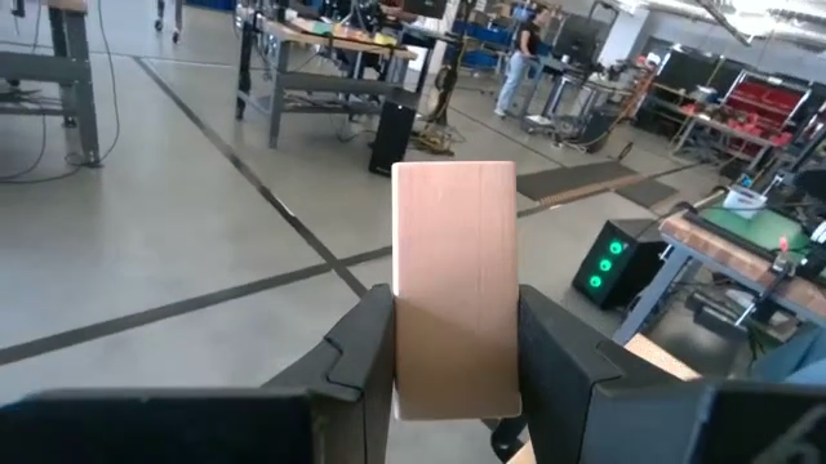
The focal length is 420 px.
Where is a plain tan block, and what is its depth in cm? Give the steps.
Location: (454, 197)
Edge pixels: (452, 163), (459, 418)
Span in pixels = sqrt((459 - 452)^2 + (418 - 163)^2) = 255 px
Actual span: about 6.3 cm
Depth = focal length * actual span / span in pixels = 420 * 6.3 / 255 = 10.4 cm
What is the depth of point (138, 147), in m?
2.758
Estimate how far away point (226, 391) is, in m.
0.036
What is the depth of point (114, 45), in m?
4.383
